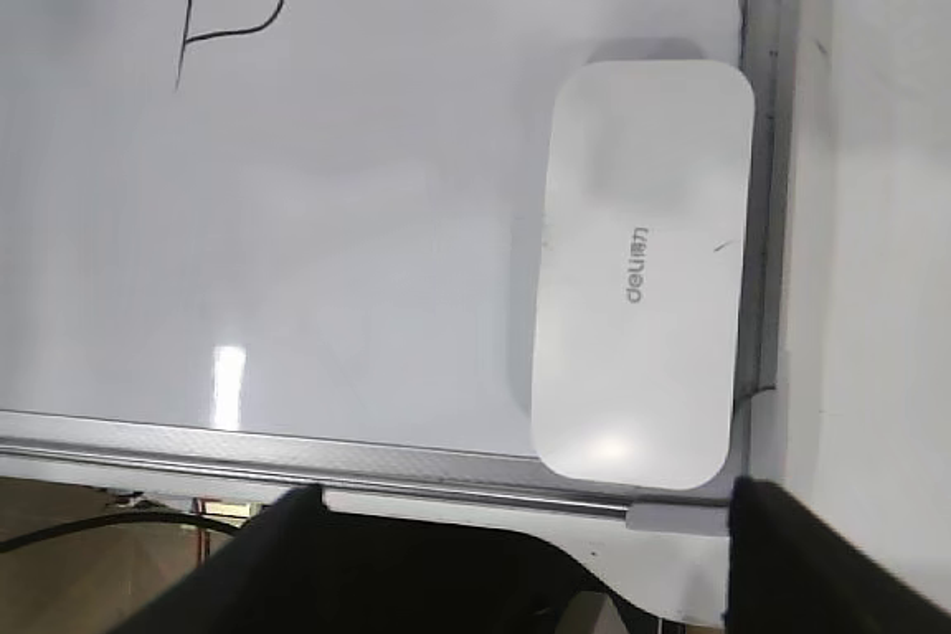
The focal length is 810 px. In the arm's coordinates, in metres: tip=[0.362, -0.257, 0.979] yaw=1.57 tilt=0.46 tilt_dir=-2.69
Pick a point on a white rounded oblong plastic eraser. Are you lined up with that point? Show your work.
White rounded oblong plastic eraser: at (651, 139)
Where the gripper would land: (606, 439)
Offset right in the image ≈ 0.014 m
Offset up in the image ≈ 0.093 m
Image right, in the arm's axes = (cos(yaw), sin(yaw)) = (cos(1.57), sin(1.57)) = (0.001, 1.000)
Image up, in the arm's axes = (-sin(yaw), cos(yaw)) = (-1.000, 0.001)
Move = offset right × image right + offset up × image up = 0.014 × (0.001, 1.000) + 0.093 × (-1.000, 0.001) = (-0.093, 0.014) m
New position = tip + move = (0.362, -0.257) + (-0.093, 0.014) = (0.269, -0.243) m
Length of the move = √((-0.093)² + 0.014²) = 0.094 m
Lined up (within 0.02 m)? 0.094 ≥ 0.02, so no
